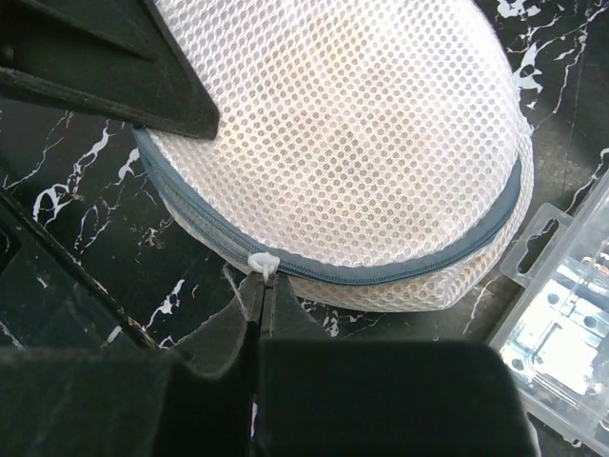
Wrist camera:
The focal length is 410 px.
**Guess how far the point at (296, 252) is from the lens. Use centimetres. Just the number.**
14.8

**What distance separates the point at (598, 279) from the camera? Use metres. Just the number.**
0.192

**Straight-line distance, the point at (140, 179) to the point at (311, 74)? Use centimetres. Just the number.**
19.2

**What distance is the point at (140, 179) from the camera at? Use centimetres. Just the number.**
30.0

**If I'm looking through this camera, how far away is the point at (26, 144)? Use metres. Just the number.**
0.331

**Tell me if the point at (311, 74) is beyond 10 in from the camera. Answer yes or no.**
no

